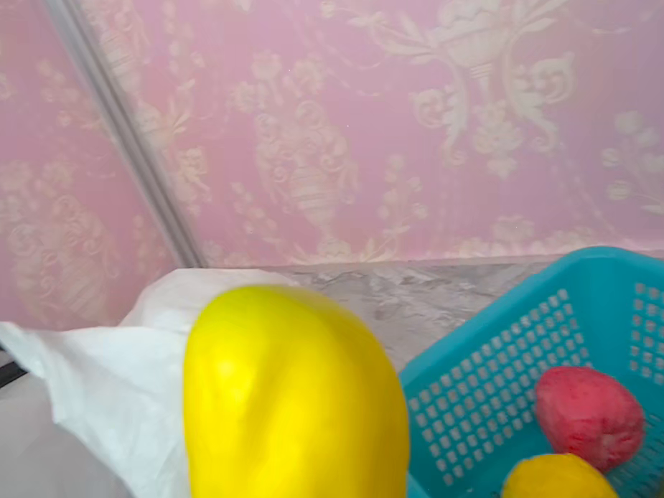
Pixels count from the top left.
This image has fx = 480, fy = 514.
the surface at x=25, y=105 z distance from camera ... 70.5 centimetres.
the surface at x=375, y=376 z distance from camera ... 7.2 centimetres.
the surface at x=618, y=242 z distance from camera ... 59.9 centimetres.
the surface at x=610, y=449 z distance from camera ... 36.2 centimetres.
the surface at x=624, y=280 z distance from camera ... 41.1 centimetres.
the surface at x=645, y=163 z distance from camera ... 54.1 centimetres.
